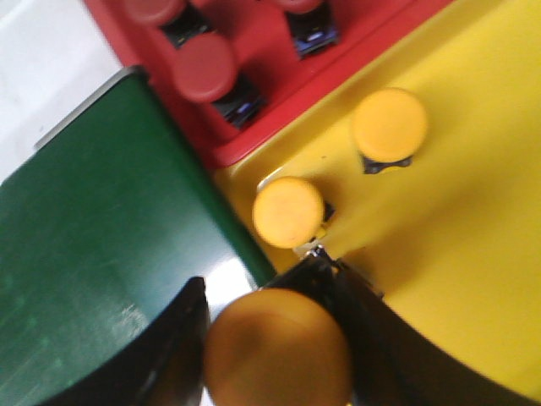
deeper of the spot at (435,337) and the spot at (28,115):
the spot at (28,115)
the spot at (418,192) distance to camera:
283 millimeters
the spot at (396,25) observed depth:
262 millimeters
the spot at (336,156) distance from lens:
294 millimeters
